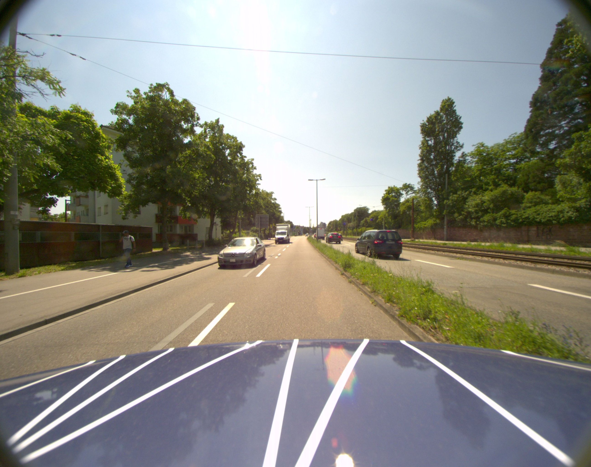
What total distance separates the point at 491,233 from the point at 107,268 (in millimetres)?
35655

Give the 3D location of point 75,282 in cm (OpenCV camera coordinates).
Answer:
(-759, 160, 711)

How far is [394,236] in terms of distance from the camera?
12.9 m

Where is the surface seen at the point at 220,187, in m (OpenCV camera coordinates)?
(-8.24, -5.21, 22.45)

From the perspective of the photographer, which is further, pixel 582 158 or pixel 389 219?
pixel 389 219

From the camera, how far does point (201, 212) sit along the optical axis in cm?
2273

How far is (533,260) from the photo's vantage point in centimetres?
1204

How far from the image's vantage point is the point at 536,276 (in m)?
8.44

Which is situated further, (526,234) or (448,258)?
(526,234)

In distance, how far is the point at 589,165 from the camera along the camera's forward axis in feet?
50.6

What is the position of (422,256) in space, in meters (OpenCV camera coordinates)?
(9.68, 1.57, 15.98)

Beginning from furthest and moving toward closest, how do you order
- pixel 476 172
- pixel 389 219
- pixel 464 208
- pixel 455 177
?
pixel 389 219
pixel 476 172
pixel 455 177
pixel 464 208

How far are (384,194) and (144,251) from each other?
167 ft

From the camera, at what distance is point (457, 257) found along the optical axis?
14.0m

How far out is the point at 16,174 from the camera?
260 inches

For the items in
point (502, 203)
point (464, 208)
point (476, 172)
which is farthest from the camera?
point (476, 172)

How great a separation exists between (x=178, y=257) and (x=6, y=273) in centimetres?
699

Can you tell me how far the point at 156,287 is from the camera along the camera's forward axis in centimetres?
669

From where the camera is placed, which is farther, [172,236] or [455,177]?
[455,177]

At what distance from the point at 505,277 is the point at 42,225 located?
20.9 meters

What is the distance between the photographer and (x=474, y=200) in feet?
90.2

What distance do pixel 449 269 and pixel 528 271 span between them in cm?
286

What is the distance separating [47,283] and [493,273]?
17.1 m
